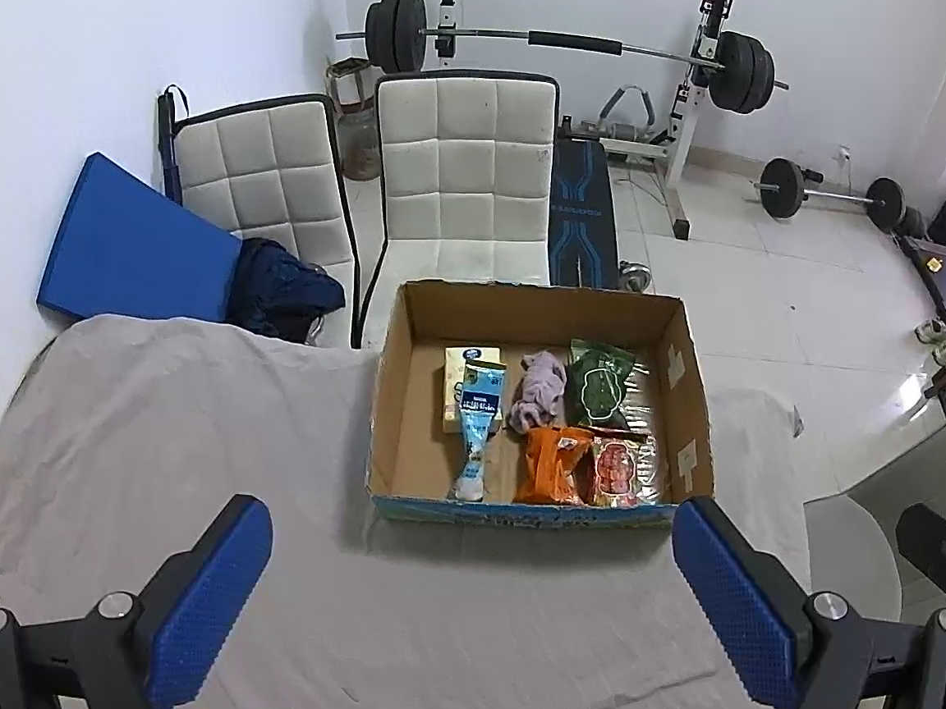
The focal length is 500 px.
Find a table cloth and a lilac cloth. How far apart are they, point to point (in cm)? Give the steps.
Table cloth: pixel (204, 452), depth ≈ 55.2 cm
Lilac cloth: pixel (540, 388), depth ≈ 55.0 cm
Gap in the image plane ≈ 41.4 cm
Depth gap = 55.2 − 55.0 = 0.2 cm
Total distance = √(gap in the image plane² + depth gap²) = √(41.4² + 0.2²) = 41.4 cm
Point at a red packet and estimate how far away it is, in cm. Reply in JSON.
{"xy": [616, 468], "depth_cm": 50.7}
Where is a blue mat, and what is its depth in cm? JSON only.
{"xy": [130, 243], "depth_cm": 75.6}
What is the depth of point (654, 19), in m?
1.599
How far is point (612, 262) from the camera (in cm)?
155.2
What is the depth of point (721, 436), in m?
0.570
